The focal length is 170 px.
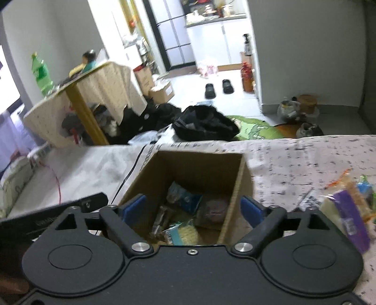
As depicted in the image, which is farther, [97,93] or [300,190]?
[97,93]

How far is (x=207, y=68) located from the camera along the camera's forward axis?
212.0 centimetres

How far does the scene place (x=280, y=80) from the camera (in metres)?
1.075

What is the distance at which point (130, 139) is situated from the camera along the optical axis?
4.419ft

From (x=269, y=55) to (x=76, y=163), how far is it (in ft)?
4.130

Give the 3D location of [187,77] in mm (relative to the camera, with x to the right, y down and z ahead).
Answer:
(-79, -1130, 2407)

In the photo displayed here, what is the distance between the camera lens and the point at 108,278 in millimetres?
37

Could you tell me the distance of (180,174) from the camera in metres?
0.314

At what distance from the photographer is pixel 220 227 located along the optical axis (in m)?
0.255

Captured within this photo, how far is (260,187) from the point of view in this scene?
30.1 centimetres

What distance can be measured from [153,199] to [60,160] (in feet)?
1.965

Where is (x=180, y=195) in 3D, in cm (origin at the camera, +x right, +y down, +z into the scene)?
(-2.1, 7.0, 29.7)

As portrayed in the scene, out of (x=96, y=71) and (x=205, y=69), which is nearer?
(x=96, y=71)

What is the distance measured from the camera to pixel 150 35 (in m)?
2.496

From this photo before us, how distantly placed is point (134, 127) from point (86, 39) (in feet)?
3.243

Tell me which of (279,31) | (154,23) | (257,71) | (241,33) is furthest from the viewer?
(154,23)

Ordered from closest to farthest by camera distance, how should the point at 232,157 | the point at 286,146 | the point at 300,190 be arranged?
the point at 232,157 < the point at 300,190 < the point at 286,146

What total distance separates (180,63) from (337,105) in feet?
8.530

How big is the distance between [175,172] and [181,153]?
48 millimetres

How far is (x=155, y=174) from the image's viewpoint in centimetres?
29.8

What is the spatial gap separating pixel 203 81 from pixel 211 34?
0.689 m

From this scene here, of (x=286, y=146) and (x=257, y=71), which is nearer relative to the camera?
(x=286, y=146)

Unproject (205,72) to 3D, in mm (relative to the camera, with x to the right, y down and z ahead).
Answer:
(168, -1088, 2145)
